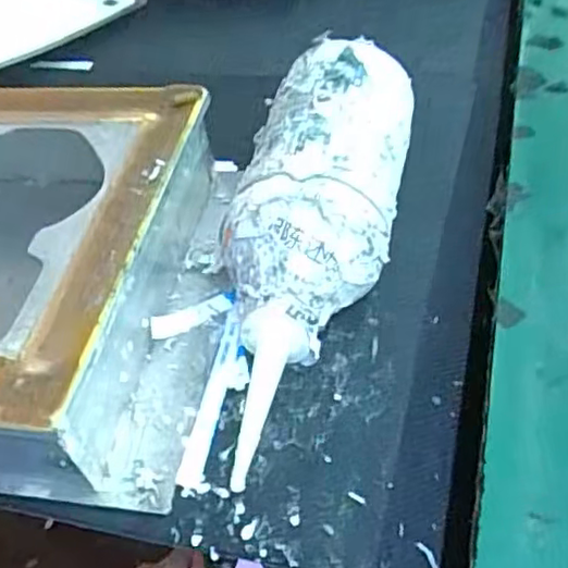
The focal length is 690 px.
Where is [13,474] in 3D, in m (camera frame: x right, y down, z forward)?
(-0.109, 0.077, 0.279)

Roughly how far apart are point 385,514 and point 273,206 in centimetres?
12.8

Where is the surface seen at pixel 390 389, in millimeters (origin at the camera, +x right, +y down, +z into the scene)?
(45, 44, 291)

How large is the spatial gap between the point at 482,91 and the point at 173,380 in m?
0.254

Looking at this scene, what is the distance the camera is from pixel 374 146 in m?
0.303

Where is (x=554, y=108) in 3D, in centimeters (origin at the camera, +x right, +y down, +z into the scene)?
(14.1, -9.2, 35.7)

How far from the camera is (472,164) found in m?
0.383

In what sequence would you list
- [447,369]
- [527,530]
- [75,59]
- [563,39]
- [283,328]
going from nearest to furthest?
[527,530], [283,328], [447,369], [563,39], [75,59]

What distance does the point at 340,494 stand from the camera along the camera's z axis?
0.264 meters

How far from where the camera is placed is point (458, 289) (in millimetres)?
332

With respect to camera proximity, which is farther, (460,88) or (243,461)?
(460,88)

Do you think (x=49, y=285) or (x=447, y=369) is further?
(x=447, y=369)

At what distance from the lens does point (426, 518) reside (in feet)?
0.879

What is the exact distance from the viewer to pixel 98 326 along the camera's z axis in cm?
25.8

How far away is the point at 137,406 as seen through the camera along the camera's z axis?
29.8 cm

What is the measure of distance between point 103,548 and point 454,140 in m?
0.518

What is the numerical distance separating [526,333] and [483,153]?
0.479 feet

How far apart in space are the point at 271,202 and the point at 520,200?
0.123 m

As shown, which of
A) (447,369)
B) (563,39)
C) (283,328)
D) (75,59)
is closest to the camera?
(283,328)

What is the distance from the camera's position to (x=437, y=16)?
0.469 m

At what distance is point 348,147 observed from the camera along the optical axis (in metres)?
0.292

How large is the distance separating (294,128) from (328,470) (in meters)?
0.147

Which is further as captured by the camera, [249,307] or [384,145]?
[384,145]
